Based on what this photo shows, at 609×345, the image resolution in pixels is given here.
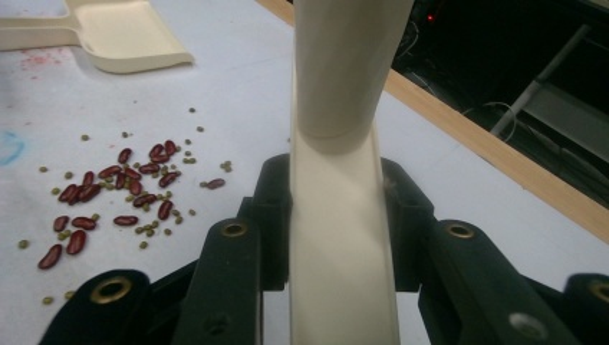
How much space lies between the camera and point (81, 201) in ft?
0.730

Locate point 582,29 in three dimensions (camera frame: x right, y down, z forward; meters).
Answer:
(1.043, -0.535, 1.164)

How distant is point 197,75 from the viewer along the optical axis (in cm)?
35.4

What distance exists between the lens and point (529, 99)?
4.544 feet

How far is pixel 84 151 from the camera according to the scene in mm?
252

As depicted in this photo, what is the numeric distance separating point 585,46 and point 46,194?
5.442 ft

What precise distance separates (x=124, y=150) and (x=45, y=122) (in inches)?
2.99

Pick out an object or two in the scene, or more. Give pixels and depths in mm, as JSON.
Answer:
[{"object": "handle", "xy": [338, 216], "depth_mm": 85}]

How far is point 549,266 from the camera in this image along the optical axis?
271mm

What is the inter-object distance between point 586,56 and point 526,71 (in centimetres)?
20.2

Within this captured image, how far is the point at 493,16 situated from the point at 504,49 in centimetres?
16.8

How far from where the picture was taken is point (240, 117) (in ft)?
1.051

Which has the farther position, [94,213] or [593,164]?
[593,164]

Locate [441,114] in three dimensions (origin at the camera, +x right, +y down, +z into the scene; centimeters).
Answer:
(19.4, -8.1, 43.8)

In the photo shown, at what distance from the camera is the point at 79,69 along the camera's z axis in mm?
320

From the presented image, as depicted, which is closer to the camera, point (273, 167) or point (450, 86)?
point (273, 167)

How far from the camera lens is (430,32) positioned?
5.735ft

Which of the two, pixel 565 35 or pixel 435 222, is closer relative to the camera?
pixel 435 222
